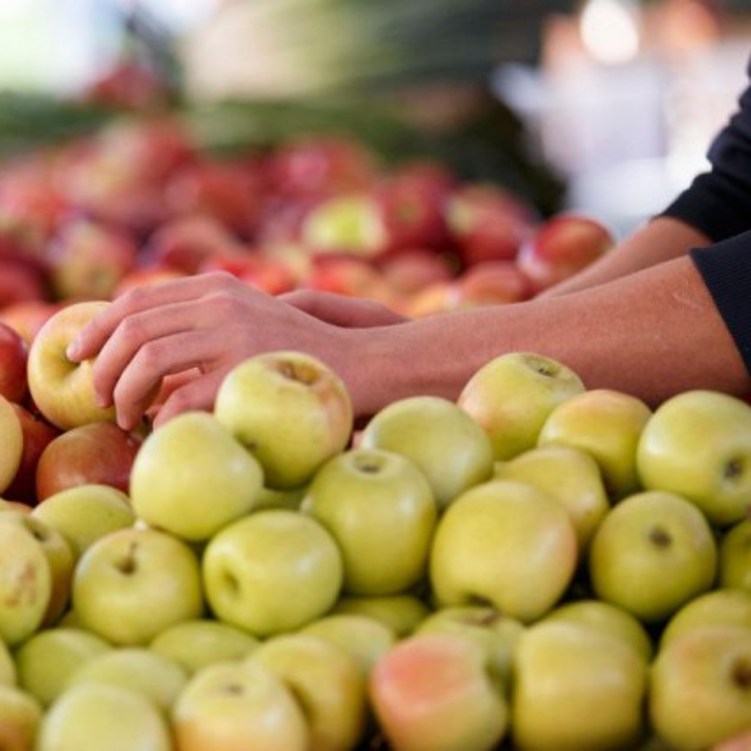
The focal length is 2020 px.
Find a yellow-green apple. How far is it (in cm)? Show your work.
Position in the image: (373, 519)
Opposite edges: (342, 452), (408, 586)
Size in pixels = √((408 − 342)² + (586 − 452)²) = 149 px
Actual size ≈ 6.9 cm
Distance from the camera = focal length × actual size / size in pixels = 2020 × 6.9 / 149 = 93.5 cm
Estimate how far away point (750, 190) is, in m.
1.433
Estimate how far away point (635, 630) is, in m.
0.921
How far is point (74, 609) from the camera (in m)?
0.949
